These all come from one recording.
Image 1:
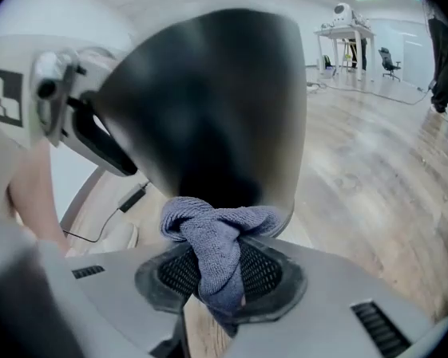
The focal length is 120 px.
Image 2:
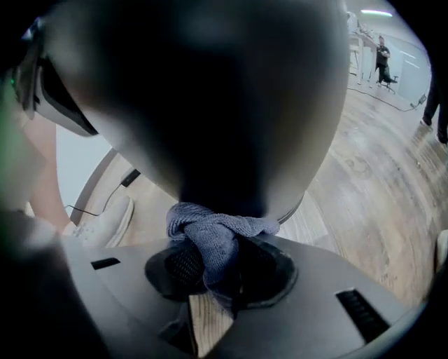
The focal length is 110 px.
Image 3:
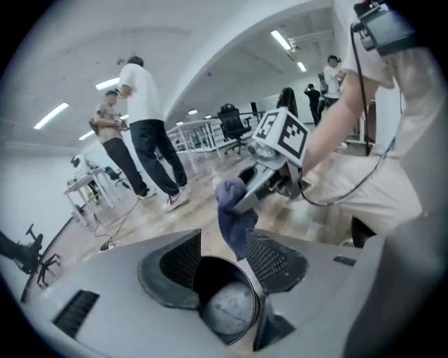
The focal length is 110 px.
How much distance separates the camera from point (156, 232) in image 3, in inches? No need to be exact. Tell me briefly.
Depth: 27 inches.
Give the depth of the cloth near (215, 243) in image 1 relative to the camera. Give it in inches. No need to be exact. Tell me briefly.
3 inches or so.
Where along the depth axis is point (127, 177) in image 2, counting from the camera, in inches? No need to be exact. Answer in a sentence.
Point (127, 177) in image 2 sits about 12 inches away.
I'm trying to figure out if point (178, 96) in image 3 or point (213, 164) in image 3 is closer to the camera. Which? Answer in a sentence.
It's point (213, 164) in image 3.
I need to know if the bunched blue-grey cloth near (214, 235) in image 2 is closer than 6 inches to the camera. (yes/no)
yes
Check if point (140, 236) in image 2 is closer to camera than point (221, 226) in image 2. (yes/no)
no
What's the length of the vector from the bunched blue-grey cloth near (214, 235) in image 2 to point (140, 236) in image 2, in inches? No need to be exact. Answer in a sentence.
It's about 9 inches.
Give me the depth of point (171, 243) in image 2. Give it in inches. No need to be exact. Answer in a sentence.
That's 3 inches.
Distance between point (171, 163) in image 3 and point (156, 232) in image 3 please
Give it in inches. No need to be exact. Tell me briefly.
Best guess: 27 inches.
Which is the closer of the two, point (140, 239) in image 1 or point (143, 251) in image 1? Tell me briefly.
Looks like point (143, 251) in image 1.
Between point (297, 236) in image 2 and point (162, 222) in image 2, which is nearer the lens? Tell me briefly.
Point (297, 236) in image 2, I think.
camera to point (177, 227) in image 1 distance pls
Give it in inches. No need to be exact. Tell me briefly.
Around 3 inches.
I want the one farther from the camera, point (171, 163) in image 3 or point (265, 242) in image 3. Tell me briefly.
Probably point (171, 163) in image 3.
